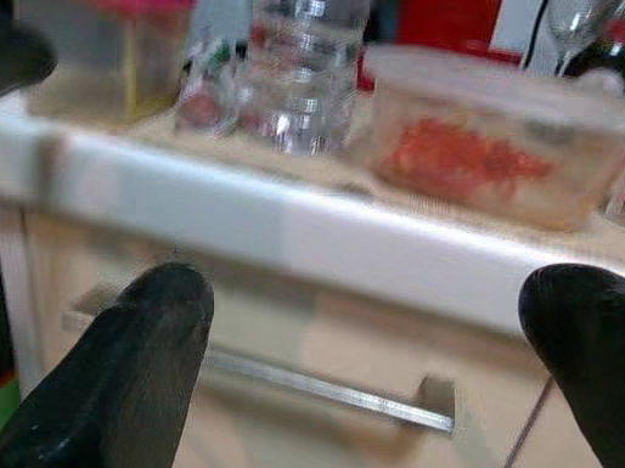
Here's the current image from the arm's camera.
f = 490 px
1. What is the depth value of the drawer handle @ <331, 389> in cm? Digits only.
22.0
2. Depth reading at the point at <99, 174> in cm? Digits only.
21.7
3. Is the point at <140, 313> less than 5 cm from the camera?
No
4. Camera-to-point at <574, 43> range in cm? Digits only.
51.8
